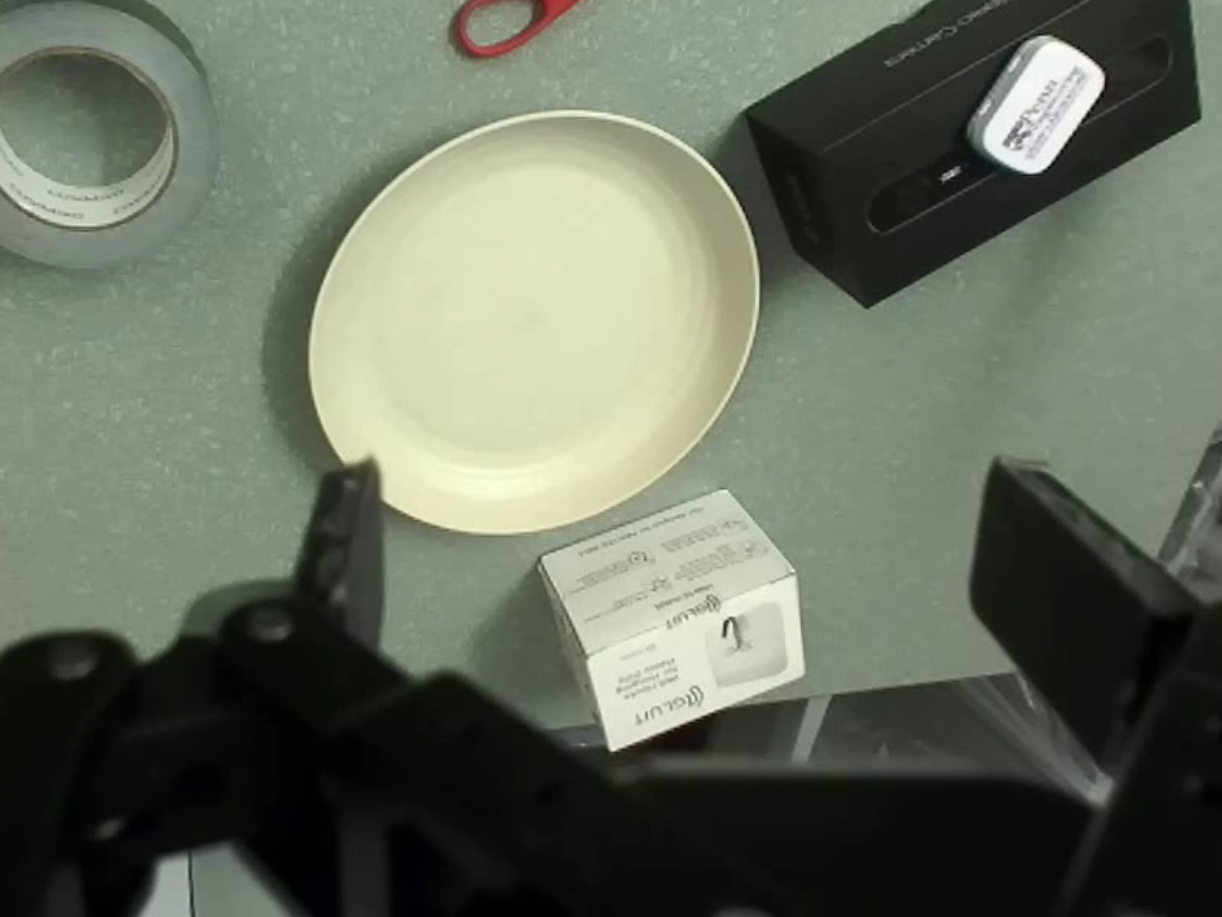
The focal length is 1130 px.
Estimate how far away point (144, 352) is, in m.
0.589
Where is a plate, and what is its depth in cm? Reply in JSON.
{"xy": [537, 304], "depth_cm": 62.4}
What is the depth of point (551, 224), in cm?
60.2
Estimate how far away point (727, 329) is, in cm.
63.3
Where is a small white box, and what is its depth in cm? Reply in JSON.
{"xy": [675, 595], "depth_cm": 66.4}
